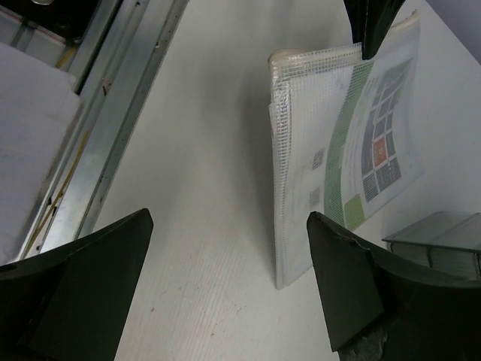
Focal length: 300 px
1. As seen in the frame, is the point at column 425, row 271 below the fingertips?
yes
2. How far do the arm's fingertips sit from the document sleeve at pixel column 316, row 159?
156 millimeters
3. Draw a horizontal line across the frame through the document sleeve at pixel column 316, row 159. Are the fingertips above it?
no
